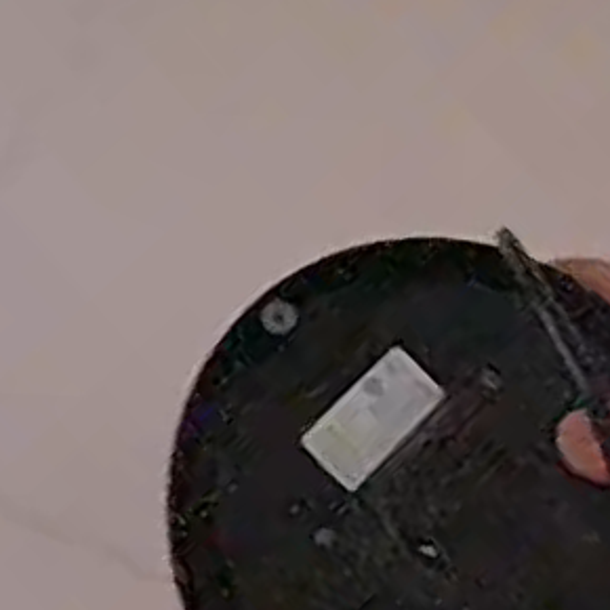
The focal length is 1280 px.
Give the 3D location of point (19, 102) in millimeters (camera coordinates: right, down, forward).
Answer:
(-588, -419, 2643)

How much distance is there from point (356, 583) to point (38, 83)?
94.63 inches

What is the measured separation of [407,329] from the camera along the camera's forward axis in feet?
1.171

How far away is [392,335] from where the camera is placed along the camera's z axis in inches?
13.99

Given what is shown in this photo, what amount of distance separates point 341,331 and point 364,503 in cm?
4.7

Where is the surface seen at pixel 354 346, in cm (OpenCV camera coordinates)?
(1.4, 1.1, 35.2)

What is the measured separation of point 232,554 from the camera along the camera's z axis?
329mm

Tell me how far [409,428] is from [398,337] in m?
0.026

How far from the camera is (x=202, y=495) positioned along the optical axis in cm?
33.2

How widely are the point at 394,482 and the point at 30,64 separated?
242.3 centimetres

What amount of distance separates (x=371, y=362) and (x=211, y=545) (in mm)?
66

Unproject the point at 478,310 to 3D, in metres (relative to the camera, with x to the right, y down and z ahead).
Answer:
(0.049, 0.001, 0.362)

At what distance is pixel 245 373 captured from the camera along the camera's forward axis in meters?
0.343

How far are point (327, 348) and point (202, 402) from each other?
0.123 feet

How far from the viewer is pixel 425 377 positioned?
35.3cm

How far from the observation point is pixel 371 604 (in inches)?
12.99

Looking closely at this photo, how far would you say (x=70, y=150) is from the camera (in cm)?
235.8

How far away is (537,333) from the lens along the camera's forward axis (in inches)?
14.24
